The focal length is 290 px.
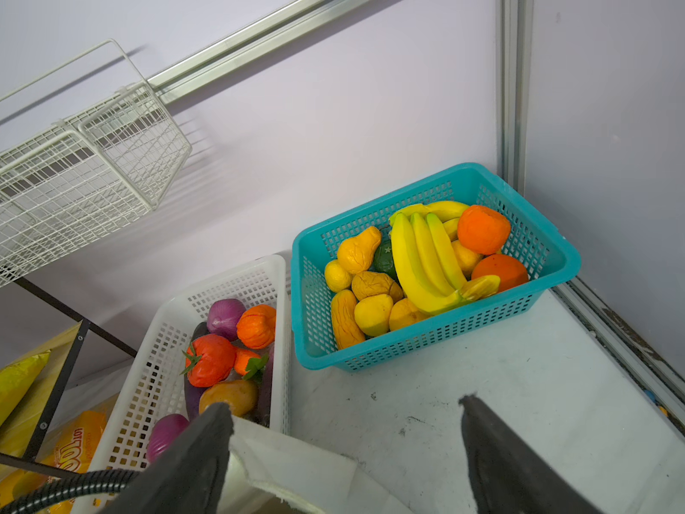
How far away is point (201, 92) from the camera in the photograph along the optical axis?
1.218ft

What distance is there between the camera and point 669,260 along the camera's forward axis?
11.97 inches

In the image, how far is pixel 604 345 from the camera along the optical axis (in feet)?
1.215

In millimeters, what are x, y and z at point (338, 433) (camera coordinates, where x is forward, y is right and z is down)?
(390, -6, 219)

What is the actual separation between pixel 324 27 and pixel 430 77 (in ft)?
0.530

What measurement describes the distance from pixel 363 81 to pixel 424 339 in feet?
1.125

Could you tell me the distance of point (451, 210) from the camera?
1.589 feet

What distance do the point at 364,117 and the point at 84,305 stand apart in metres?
0.626

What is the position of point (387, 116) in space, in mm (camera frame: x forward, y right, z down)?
(432, 68, -200)

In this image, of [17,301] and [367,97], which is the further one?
[17,301]

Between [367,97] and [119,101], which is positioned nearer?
[119,101]

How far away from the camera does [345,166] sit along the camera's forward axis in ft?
1.549

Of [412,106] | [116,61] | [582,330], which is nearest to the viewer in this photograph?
[116,61]

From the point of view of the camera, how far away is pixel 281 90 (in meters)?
0.386

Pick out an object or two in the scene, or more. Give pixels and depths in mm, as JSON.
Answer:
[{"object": "teal basket", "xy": [558, 249], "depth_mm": 334}]

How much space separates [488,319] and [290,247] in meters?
0.355

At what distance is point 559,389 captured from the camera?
338mm

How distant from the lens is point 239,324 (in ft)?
1.589
